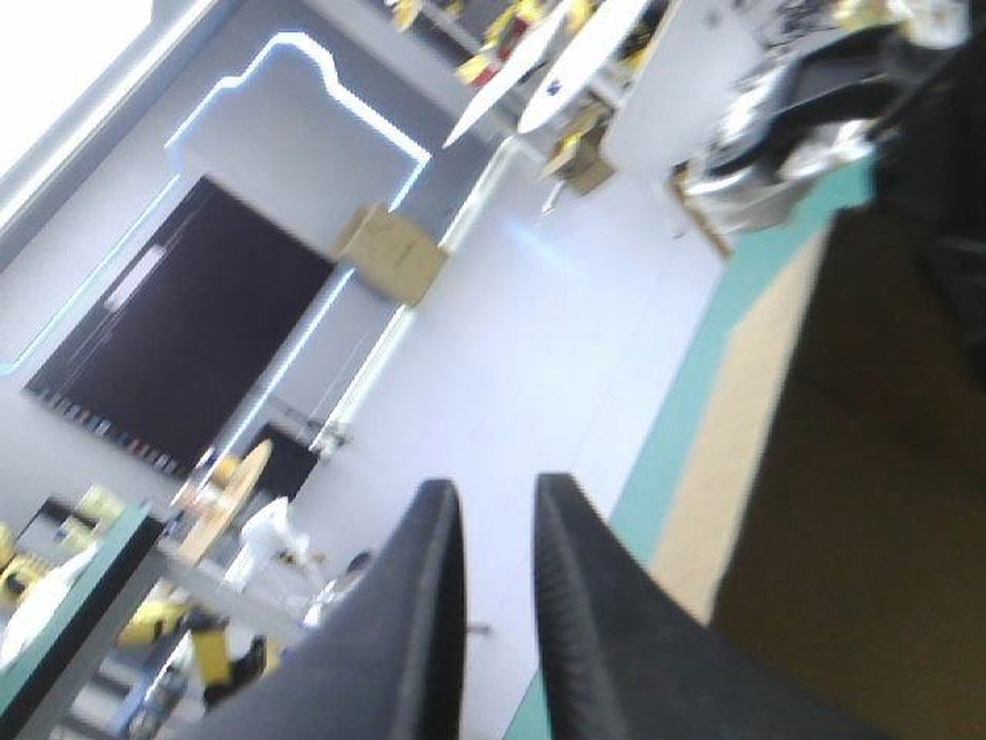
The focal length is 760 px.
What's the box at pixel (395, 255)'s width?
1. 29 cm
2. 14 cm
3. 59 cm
3. 59 cm
